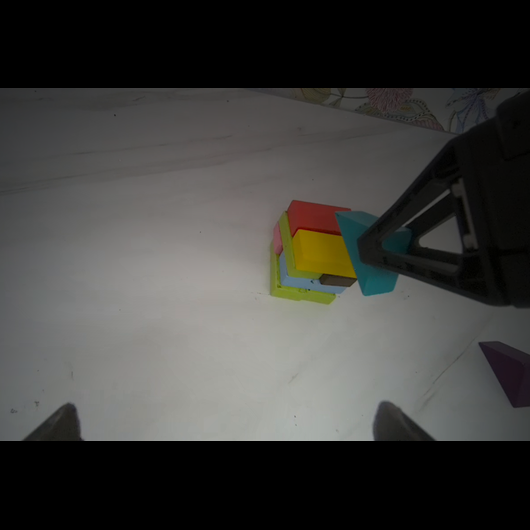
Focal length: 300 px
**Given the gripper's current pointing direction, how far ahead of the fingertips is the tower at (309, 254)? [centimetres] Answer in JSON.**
{"result_cm": 15.5}

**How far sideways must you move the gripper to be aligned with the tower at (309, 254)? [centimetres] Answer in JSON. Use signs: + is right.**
{"right_cm": 6.9}

